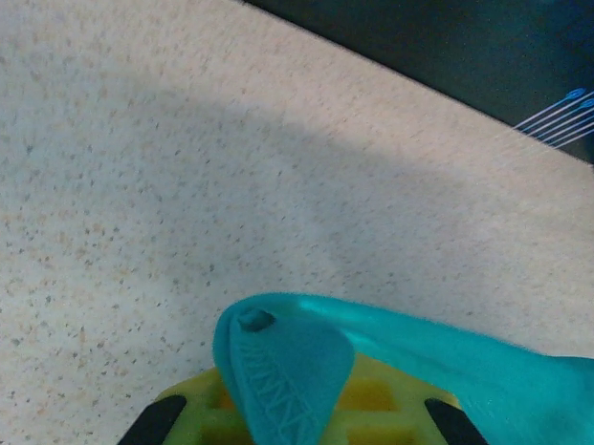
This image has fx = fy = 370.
what's the real distance point (x=153, y=155) to point (x=213, y=133)
Use inches. Format: JSON
Answer: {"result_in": 2.1}
Answer this for the image: point (x=153, y=155) closer to the camera than point (x=356, y=16)? Format: JSON
Answer: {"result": true}
Estimate depth: point (x=34, y=154). Use inches. Format: JSON
Answer: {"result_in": 9.2}
Please compute the straight-line distance between point (x=13, y=165) and point (x=34, y=154). Use inches. Format: JSON
Answer: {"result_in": 0.5}
